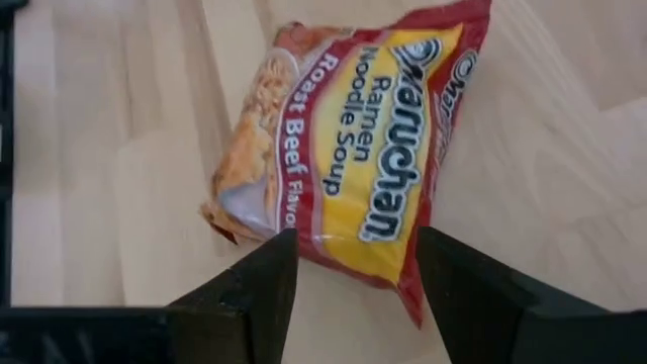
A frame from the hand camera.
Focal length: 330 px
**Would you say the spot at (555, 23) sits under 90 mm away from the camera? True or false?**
False

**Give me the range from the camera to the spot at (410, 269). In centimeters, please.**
12.4 cm

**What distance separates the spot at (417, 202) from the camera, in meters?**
0.124 m

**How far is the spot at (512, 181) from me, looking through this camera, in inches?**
6.2 in

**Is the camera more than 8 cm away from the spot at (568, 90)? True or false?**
True

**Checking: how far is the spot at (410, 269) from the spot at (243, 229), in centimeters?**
7.5 cm

